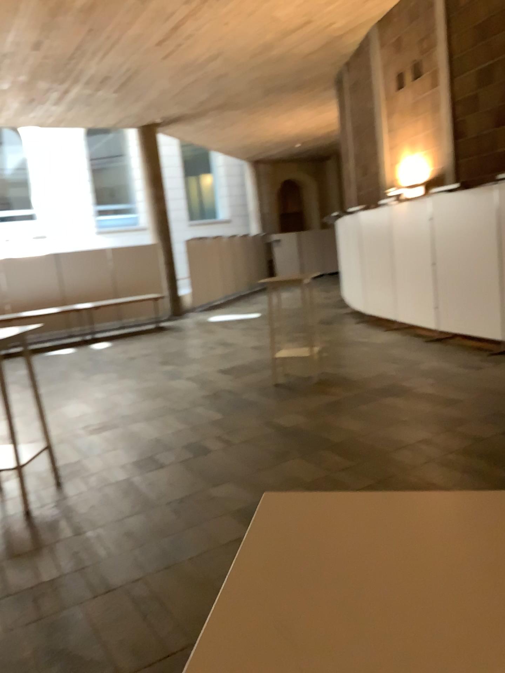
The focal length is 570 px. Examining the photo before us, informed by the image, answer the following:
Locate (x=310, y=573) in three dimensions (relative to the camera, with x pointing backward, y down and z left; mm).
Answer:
(-676, 292, -71)

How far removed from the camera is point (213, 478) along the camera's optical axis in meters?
3.95

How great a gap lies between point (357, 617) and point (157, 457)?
3959 millimetres

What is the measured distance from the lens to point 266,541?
755 mm

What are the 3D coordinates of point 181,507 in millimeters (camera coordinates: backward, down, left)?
(-3566, 1125, 440)

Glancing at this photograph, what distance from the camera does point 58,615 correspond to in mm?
2574

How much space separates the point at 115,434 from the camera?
4.95 m

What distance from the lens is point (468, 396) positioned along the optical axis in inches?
192

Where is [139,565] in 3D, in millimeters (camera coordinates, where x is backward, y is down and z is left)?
(-2932, 1225, 580)

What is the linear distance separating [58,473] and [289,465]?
1.74 m

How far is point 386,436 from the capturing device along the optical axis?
4.27 meters

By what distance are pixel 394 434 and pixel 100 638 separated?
104 inches

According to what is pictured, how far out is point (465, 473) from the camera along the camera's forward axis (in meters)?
3.54

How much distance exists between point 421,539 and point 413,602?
0.13 m

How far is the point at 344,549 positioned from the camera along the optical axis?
2.36 feet

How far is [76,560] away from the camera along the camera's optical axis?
305 centimetres
